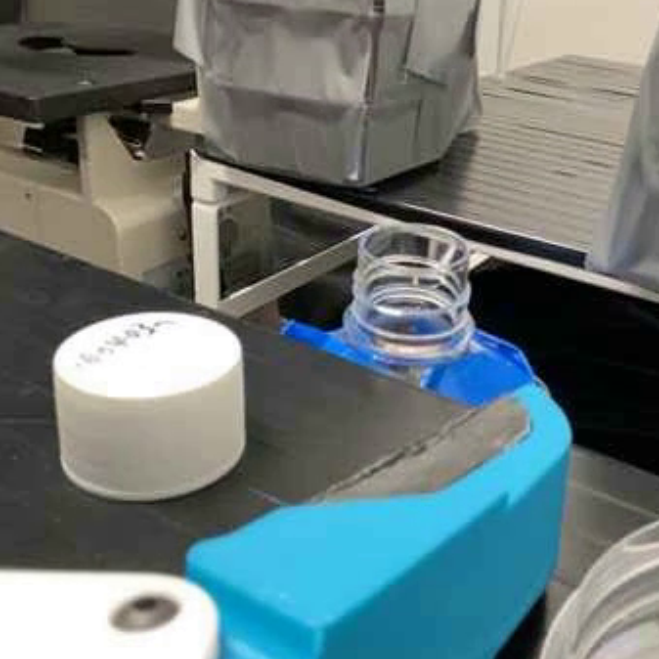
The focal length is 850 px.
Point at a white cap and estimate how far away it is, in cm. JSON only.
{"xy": [149, 382], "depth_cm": 17.1}
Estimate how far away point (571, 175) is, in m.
0.426
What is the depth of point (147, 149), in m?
0.457
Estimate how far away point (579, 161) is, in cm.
45.1
